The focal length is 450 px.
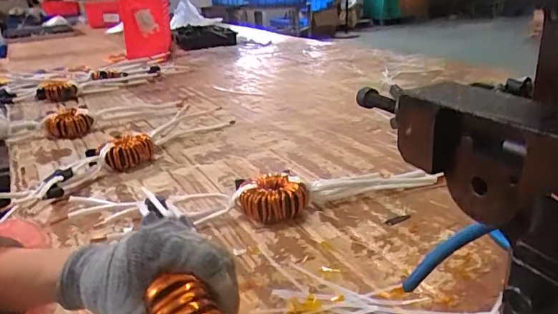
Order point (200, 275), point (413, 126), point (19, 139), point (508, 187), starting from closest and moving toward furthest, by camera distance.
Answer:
point (508, 187)
point (413, 126)
point (200, 275)
point (19, 139)

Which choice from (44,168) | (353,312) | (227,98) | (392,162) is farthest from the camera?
(227,98)

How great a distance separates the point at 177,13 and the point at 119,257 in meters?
2.23

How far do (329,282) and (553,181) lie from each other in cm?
32.0

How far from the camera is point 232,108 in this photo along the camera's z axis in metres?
1.07

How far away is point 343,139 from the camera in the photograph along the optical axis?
786mm

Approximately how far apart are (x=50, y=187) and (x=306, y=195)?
370mm

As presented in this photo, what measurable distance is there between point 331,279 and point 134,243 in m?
0.24

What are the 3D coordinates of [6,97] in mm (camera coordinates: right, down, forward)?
(-710, -155, 1168)

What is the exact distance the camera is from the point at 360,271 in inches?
18.49

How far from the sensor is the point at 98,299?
29.4 cm

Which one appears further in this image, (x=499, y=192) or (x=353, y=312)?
(x=353, y=312)

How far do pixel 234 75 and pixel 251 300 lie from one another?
1039 millimetres

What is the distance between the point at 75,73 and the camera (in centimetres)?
122.4

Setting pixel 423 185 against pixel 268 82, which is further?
pixel 268 82

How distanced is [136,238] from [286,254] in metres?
0.25

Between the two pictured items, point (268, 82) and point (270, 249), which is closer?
point (270, 249)

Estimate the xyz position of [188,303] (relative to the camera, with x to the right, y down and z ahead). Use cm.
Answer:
(-5.5, 8.8, 26.8)

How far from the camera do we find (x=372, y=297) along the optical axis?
16.87 inches

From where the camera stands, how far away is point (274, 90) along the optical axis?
115.8 cm

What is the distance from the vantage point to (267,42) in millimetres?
2092

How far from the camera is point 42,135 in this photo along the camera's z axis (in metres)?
0.91

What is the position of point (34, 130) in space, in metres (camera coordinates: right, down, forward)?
(-0.501, -0.055, 0.920)
